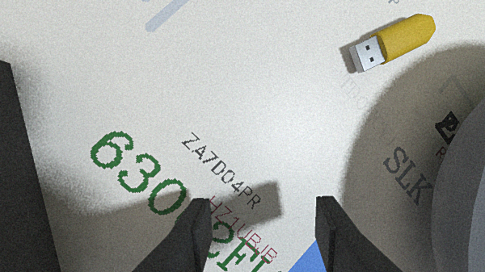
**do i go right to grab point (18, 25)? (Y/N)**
N.

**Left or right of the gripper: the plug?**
Easy: right.

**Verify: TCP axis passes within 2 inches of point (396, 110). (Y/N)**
N.

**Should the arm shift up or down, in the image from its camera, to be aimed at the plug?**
The answer is up.

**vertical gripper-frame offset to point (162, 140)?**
Approximately 1.0 inches up.

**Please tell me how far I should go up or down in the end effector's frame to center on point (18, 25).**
Jog 2.6 inches up.

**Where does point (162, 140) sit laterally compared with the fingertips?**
1.5 inches left to line up with point (162, 140).

